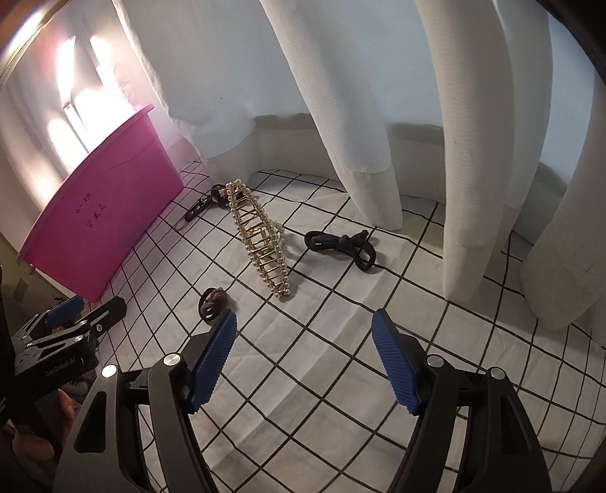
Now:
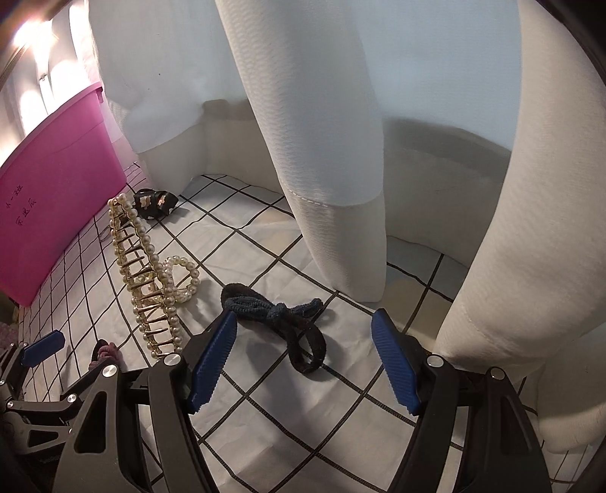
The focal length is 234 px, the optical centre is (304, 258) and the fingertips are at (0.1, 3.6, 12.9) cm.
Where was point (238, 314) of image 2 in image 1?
[321, 245]
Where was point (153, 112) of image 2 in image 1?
[219, 127]
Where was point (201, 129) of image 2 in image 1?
[255, 137]
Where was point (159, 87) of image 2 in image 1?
[221, 108]
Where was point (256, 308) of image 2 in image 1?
[331, 238]
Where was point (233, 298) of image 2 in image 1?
[315, 237]
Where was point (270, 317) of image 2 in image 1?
[341, 242]
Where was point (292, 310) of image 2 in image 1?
[352, 237]
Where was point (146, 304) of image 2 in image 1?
[258, 247]
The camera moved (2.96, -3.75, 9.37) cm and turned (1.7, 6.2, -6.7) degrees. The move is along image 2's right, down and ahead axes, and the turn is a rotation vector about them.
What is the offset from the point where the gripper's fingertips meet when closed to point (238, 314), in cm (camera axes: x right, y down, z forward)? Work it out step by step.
In image 1: (321, 245)
Lens distortion: small
Corrected for the turn = (321, 245) rotated by (-1.7, -6.2, 6.7) degrees = (297, 253)
Parallax in y = 253 − 314 = -61 px
Pixels from centre = 253 − 258 = -5 px
Depth = (focal length × move down − pixels from centre × move ahead) / parallax = (234 × (-3.75) − (-5) × 9.37) / (-61) = (-877.5 − (-46.85)) / (-61) = -830.65 / (-61) = 13.6 cm
Right of the camera ≈ -4.0 cm
Down from the camera ≈ 3.4 cm
From the fingertips = (right, down, depth) − fingertips = (-4.0, 3.4, 13.6) − (0.1, 3.6, 12.9) = (-4.1, -0.2, 0.7) cm
Between the fingers? maybe
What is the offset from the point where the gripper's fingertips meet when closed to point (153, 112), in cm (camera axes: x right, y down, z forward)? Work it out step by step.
In image 1: (219, 127)
Lens distortion: too large to triangulate
Depth by eye ≈ 16.0 cm
Right of the camera ≈ -14.9 cm
Down from the camera ≈ -14.4 cm
From the fingertips = (right, down, depth) − fingertips = (-14.9, -14.4, 16.0) − (0.1, 3.6, 12.9) = (-15.0, -18.0, 3.1) cm
Between the fingers? no
